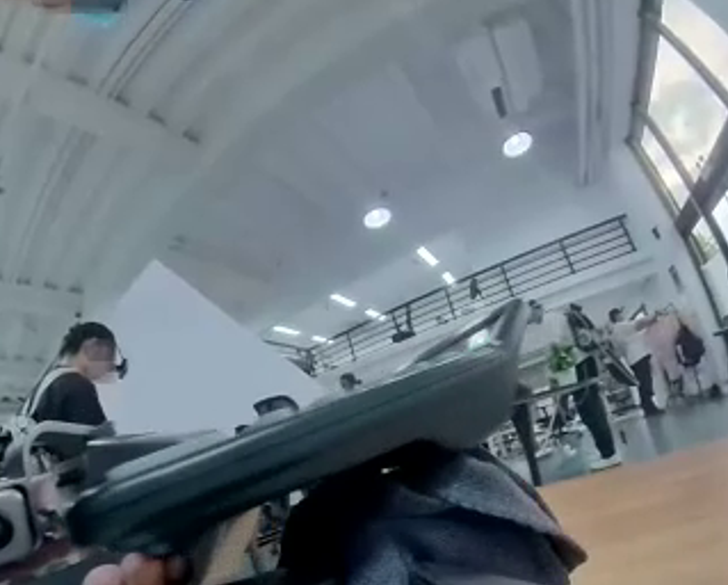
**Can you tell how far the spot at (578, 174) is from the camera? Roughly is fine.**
239 in

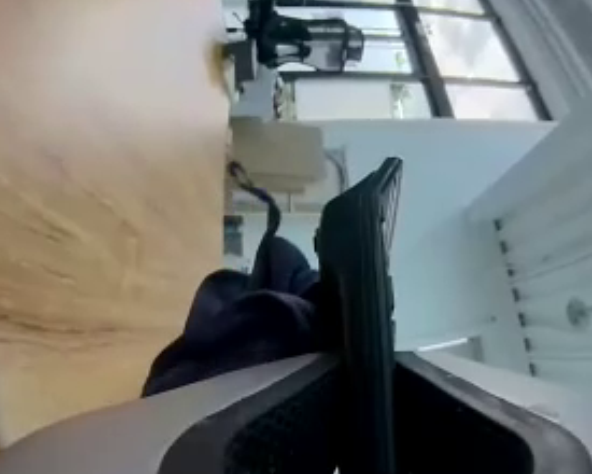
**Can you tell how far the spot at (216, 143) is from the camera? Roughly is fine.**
33 in

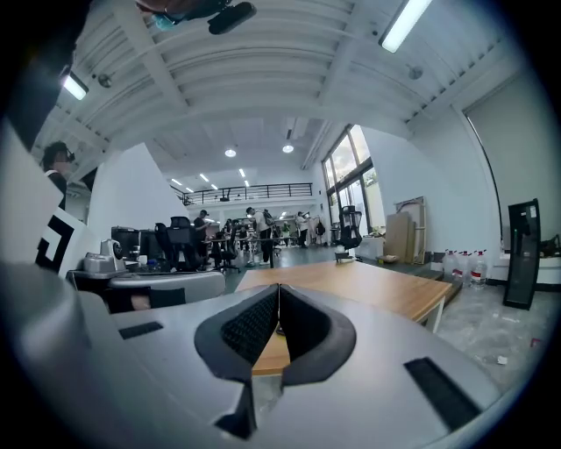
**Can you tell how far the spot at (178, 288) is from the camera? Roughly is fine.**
3 in

